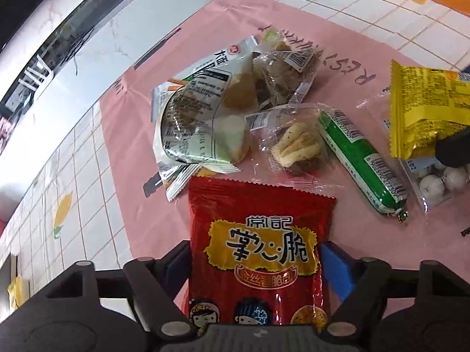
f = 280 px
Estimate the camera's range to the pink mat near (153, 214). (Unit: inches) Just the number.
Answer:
9.3
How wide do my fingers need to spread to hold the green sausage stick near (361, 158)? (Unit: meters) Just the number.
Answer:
0.022
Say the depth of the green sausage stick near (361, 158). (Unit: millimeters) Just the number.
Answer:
160
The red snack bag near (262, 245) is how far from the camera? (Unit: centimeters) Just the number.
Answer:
14.4
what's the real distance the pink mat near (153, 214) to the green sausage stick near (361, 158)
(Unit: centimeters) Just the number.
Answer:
17.7
